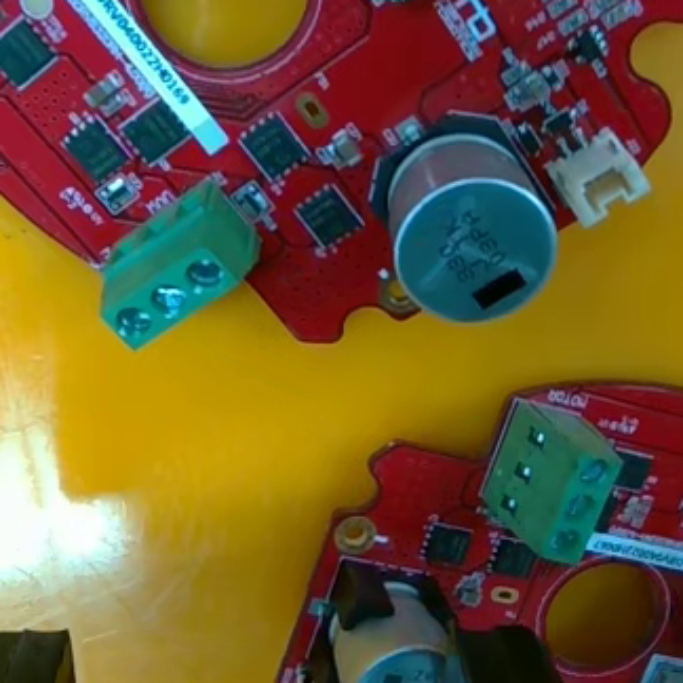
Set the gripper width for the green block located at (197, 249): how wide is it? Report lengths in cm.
1.9 centimetres

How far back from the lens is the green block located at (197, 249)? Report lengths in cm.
8.6 centimetres

